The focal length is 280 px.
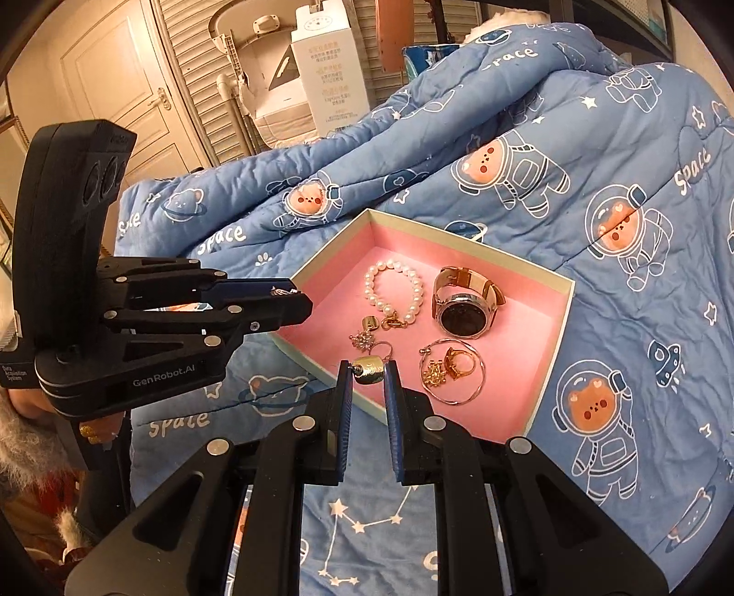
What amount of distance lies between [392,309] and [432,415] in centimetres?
15.4

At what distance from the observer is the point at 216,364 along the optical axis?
0.10m

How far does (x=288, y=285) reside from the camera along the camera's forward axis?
0.556 feet

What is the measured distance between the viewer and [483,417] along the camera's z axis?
171 millimetres

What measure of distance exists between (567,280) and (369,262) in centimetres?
18.6

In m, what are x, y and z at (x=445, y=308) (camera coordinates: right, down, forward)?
(0.057, 0.009, 0.199)

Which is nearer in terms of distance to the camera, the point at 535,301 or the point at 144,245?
the point at 535,301

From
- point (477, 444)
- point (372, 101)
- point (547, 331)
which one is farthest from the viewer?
point (372, 101)

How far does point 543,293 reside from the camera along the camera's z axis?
0.20 m

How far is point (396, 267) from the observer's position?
0.27m

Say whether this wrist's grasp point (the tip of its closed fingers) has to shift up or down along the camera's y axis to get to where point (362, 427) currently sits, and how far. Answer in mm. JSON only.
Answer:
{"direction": "down", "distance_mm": 56}

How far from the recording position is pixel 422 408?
3.52 inches

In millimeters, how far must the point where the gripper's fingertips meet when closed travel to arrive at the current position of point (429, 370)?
89

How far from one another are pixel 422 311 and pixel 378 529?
17.4cm

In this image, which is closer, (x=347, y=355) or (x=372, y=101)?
(x=347, y=355)

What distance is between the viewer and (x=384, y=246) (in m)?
0.29

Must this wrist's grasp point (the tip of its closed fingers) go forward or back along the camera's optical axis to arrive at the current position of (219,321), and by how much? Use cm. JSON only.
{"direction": "back", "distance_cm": 1.9}

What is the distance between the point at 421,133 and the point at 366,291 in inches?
6.69

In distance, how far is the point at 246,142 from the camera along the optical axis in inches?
40.37

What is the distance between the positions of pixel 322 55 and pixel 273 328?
19.84 inches

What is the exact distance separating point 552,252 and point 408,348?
0.550 feet

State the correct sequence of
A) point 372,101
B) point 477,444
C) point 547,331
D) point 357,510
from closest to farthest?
point 477,444 < point 357,510 < point 547,331 < point 372,101

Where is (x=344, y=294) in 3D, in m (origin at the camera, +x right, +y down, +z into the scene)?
(-0.021, -0.002, 0.264)

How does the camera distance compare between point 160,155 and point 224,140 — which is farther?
point 160,155

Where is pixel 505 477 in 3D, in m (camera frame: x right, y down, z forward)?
(0.038, 0.050, 0.059)

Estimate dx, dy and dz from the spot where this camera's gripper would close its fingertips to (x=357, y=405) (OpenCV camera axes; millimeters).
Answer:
(-8, 43, 63)

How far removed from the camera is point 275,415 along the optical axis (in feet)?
0.65
